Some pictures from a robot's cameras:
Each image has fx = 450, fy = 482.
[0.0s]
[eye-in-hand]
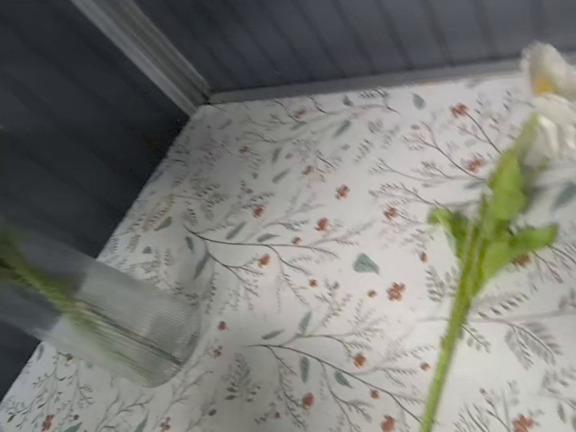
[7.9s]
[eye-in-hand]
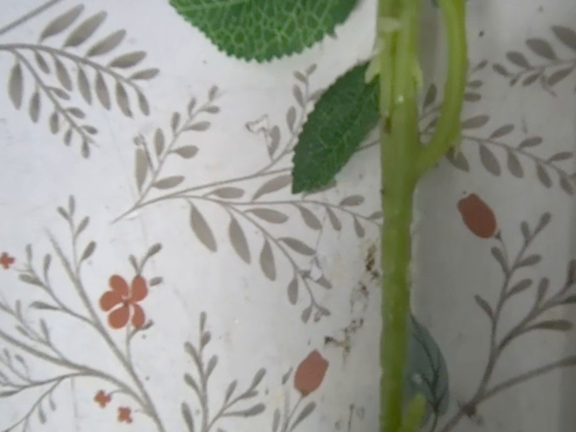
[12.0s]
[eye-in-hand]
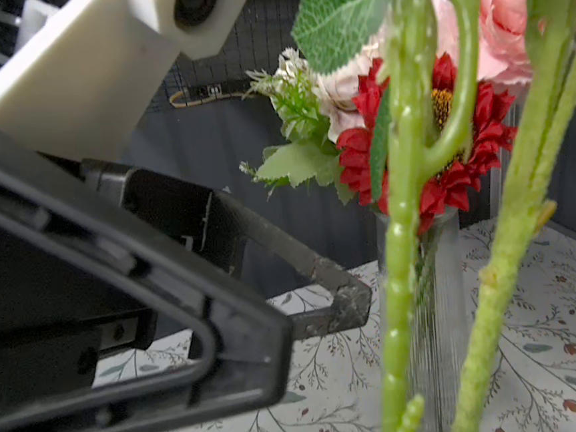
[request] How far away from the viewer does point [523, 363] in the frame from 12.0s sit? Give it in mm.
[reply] 416
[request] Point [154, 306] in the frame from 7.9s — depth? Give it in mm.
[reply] 117
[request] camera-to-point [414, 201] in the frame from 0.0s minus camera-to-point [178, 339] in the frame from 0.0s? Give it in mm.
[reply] -68
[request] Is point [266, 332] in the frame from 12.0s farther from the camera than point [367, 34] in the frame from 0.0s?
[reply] Nope
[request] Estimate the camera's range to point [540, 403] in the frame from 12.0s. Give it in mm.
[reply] 372
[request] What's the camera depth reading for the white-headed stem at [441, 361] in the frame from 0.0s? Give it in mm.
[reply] 307
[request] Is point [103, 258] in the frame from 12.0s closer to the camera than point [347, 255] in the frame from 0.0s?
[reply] Yep
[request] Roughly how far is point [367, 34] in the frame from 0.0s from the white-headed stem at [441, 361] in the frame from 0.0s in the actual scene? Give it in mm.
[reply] 393
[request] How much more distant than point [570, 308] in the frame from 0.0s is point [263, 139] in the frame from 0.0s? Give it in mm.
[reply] 363
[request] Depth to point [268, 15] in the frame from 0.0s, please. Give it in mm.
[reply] 617
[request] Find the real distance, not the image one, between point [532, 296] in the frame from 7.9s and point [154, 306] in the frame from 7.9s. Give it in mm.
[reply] 88
